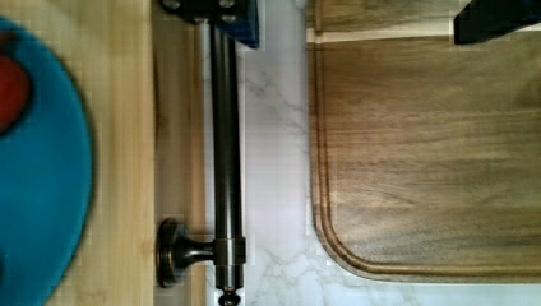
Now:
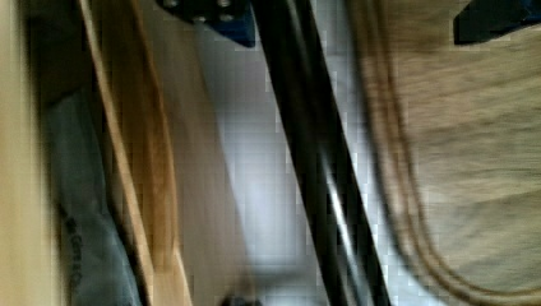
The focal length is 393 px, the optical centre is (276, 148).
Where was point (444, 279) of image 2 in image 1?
[336, 246]
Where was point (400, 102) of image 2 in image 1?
[327, 143]
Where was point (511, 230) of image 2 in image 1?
[376, 225]
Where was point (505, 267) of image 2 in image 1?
[370, 246]
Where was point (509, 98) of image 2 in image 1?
[387, 152]
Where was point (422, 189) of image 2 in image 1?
[332, 193]
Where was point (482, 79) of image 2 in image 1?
[374, 139]
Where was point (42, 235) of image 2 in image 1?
[148, 162]
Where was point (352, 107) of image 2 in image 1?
[303, 142]
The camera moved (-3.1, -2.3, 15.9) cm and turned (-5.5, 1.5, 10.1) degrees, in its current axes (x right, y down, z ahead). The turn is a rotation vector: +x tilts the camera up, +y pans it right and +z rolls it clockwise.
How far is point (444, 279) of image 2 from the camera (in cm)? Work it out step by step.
In image 1: (336, 246)
Lens distortion: small
With the camera's turn undone = (336, 246) rotated by (5.5, -1.5, -10.1) degrees = (337, 196)
Disparity in x = 337 − 444 = -107 px
Pixels from centre = 337 − 276 = 61 px
Depth = (focal length × move right − pixels from centre × move ahead) ÷ disparity = (393 × (-3.1) − 61 × 15.9) ÷ (-107) = (-1218.3 − 969.9) ÷ (-107) = -2188.2 ÷ (-107) = 20.5 cm
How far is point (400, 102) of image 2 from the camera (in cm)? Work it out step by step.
In image 1: (327, 143)
Lens distortion: small
With the camera's turn undone = (327, 143) rotated by (5.5, -1.5, -10.1) degrees = (312, 97)
Disparity in x = 312 − 400 = -88 px
Pixels from centre = 312 − 276 = 36 px
Depth = (focal length × move right − pixels from centre × move ahead) ÷ disparity = (393 × (-3.1) − 36 × 15.9) ÷ (-88) = (-1218.3 − 572.4) ÷ (-88) = -1790.7 ÷ (-88) = 20.3 cm
